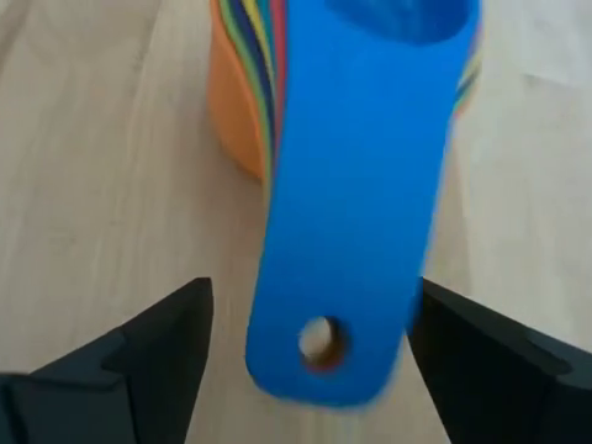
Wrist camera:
Tell me how far into the scene point (56, 138) sits, measured from the camera.
Options: 6 cm | 3 cm | 27 cm | 13 cm
13 cm
how much behind the blue top handle located at (345, 234) is point (486, 212)
Options: 6 cm | 10 cm | 3 cm
10 cm
What is the depth value of point (99, 296)?
Options: 23 cm | 12 cm
12 cm
What's the z-distance of point (11, 135) from the camera?
Options: 13 cm | 22 cm
13 cm
Estimate the distance between the camera and point (24, 306).
Options: 11 cm | 17 cm
11 cm
